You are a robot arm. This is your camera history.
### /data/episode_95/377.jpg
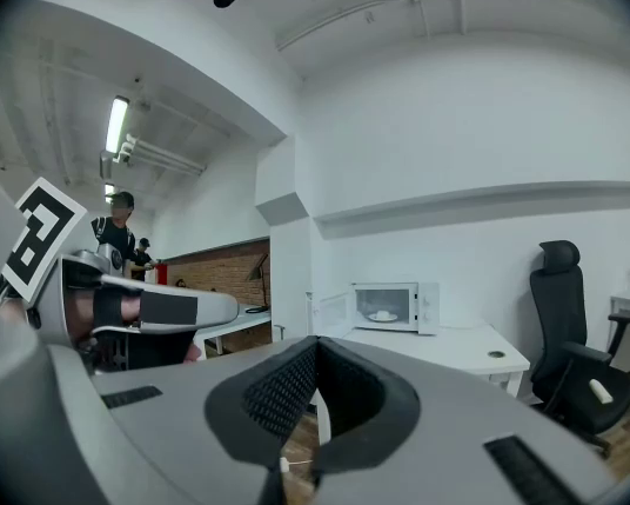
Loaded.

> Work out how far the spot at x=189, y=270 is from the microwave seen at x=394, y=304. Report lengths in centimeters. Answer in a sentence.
From the spot at x=189, y=270 to the microwave seen at x=394, y=304 it is 309.4 centimetres.
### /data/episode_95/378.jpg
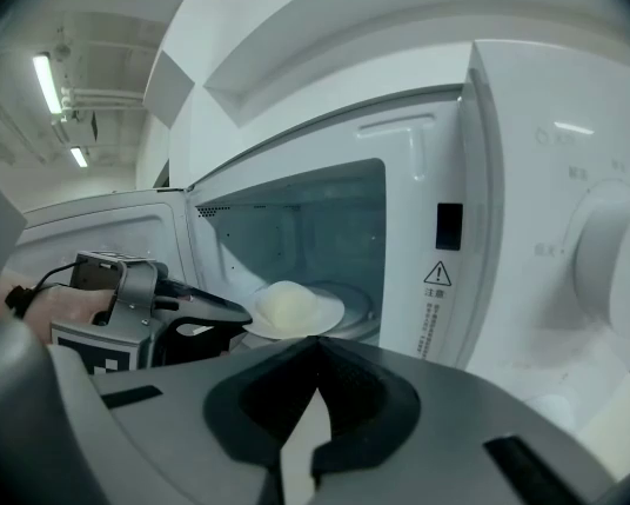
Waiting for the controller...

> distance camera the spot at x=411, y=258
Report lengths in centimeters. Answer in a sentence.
The camera sees the spot at x=411, y=258 at a depth of 8.2 centimetres.
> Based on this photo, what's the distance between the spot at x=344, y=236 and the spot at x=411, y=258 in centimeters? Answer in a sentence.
The distance from the spot at x=344, y=236 to the spot at x=411, y=258 is 30.2 centimetres.
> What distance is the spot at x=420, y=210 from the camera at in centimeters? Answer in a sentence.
Measured from the camera, the spot at x=420, y=210 is 7.4 centimetres away.
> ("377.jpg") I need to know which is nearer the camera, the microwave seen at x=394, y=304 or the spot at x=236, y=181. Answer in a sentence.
Out of the microwave seen at x=394, y=304 and the spot at x=236, y=181, closest to the camera is the microwave seen at x=394, y=304.
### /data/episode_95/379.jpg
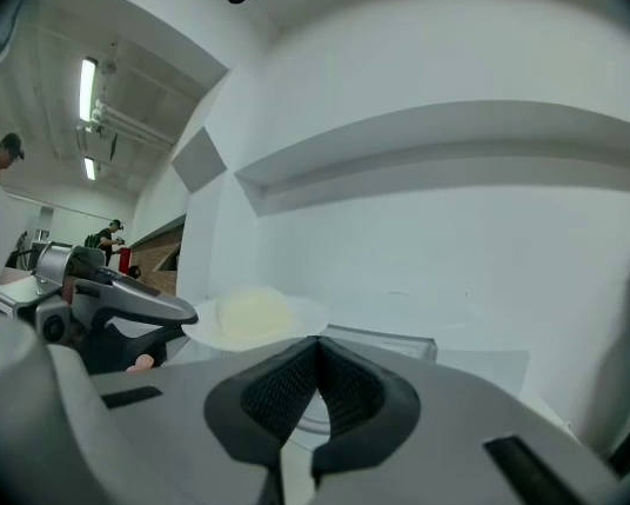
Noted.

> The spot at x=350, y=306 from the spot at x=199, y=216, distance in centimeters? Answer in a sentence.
The direct distance between the spot at x=350, y=306 and the spot at x=199, y=216 works out to 74.5 centimetres.
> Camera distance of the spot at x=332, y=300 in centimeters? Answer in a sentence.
The spot at x=332, y=300 sits 53.1 centimetres from the camera.
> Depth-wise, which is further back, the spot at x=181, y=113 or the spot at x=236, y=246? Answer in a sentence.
From the camera's viewpoint, the farther of the spot at x=181, y=113 and the spot at x=236, y=246 is the spot at x=181, y=113.
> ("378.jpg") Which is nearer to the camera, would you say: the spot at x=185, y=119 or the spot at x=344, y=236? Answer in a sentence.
Between the spot at x=185, y=119 and the spot at x=344, y=236, the one that comes first in depth is the spot at x=344, y=236.
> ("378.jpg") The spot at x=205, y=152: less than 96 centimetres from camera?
yes
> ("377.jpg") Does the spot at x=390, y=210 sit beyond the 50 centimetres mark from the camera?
yes
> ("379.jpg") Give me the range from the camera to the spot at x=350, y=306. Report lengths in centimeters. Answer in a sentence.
The distance between the camera and the spot at x=350, y=306 comes out to 49.7 centimetres.
